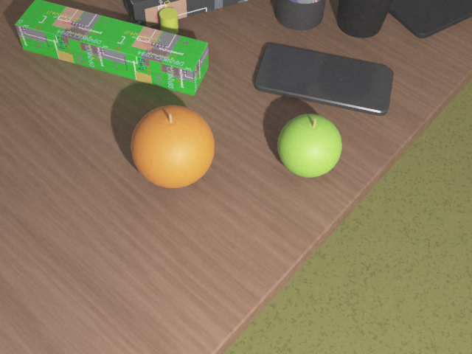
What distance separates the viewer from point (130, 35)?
2.118 ft

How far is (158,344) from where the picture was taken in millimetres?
491

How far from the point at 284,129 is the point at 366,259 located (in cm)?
77.9

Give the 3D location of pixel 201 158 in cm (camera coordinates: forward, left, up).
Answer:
(53.9, 3.1, 1.6)

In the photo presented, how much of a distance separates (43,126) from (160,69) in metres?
0.135

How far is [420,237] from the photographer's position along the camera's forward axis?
4.304 feet

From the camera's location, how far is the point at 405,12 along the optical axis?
72.8cm

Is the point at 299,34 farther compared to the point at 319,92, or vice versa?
the point at 299,34

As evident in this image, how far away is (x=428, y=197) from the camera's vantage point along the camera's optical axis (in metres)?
1.374

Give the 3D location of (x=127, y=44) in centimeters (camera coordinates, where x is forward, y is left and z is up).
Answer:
(63.7, 11.6, 14.2)

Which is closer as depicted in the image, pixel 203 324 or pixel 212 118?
pixel 203 324

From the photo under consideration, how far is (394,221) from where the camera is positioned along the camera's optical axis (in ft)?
4.375

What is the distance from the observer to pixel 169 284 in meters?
0.522

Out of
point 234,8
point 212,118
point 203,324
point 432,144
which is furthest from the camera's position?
point 432,144

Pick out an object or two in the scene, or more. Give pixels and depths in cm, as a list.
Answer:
- phone (325, 80): 65.8 cm

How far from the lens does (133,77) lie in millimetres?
656

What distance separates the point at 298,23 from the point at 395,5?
0.130m

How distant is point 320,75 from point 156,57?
18.2 centimetres
